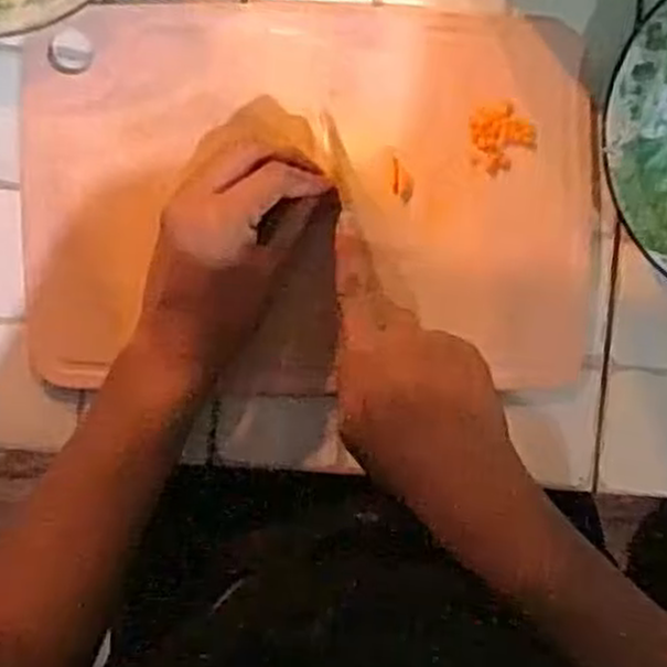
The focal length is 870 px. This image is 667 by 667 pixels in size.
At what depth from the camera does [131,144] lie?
55.8 cm

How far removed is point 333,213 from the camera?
0.535 m

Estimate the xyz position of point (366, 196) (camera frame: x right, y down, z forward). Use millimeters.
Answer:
(22, -85, 555)

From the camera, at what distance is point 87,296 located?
22.05 inches

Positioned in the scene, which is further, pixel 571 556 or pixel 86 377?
pixel 86 377

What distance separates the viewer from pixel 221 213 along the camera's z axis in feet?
1.600

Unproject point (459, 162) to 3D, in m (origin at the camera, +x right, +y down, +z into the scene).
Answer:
(0.081, -0.107, 0.555)

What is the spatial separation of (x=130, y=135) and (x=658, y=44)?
331 millimetres

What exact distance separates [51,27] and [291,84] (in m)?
0.147

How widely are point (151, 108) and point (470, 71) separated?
199 mm

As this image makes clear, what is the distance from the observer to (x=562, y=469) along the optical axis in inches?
22.03

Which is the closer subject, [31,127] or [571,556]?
[571,556]

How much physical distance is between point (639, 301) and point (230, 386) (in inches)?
10.72

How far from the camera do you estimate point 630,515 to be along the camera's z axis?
0.858 meters

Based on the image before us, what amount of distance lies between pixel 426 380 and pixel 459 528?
7.9 cm

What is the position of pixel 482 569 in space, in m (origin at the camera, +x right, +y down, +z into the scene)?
(0.076, 0.121, 0.434)

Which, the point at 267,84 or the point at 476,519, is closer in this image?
the point at 476,519

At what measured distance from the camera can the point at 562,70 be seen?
21.82 inches

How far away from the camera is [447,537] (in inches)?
17.39

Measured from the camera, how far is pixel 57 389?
0.558 meters

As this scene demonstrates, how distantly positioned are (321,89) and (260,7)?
64 mm
